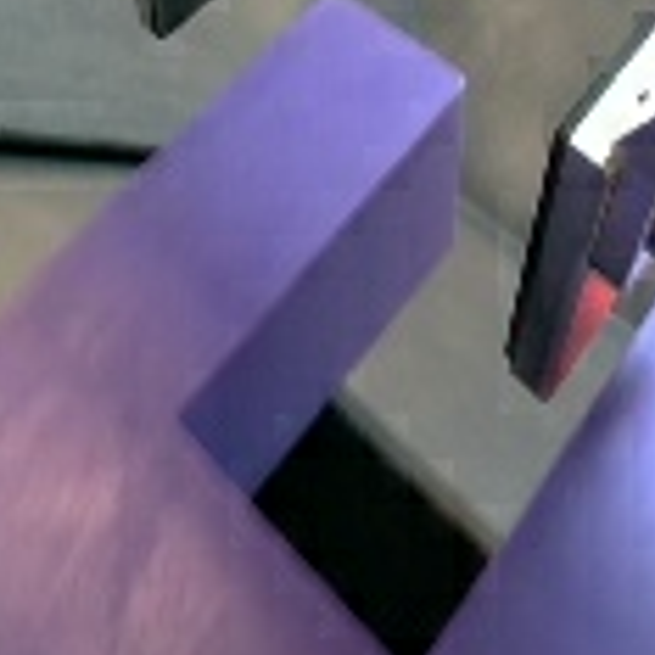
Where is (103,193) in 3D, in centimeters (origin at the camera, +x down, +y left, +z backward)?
(-3.7, 8.2, -31.8)

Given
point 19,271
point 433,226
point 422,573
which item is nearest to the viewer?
point 422,573

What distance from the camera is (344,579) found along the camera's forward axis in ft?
0.49

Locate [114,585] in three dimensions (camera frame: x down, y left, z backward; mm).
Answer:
(33, 36, -147)

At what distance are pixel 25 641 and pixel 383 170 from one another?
0.344 ft

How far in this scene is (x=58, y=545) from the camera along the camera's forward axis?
0.15m

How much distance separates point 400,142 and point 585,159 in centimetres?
5.4

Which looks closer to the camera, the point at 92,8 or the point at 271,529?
the point at 271,529

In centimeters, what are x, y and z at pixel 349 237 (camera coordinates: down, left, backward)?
(-1.5, -0.5, -19.2)

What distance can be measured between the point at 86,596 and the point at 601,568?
0.09 m

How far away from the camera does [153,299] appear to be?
178 millimetres

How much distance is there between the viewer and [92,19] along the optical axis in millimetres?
340

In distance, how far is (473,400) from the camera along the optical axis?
33.5 centimetres

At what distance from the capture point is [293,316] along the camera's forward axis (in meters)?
0.19

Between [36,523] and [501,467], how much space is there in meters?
0.18

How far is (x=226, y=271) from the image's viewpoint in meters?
0.18

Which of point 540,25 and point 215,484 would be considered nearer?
point 215,484

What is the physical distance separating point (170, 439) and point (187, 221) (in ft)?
0.14

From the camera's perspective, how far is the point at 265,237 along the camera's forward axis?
186mm

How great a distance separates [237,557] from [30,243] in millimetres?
143

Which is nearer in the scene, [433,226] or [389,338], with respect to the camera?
[433,226]

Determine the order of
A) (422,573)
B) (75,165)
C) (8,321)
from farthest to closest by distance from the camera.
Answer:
(75,165)
(8,321)
(422,573)

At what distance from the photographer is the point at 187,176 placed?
19.5 centimetres
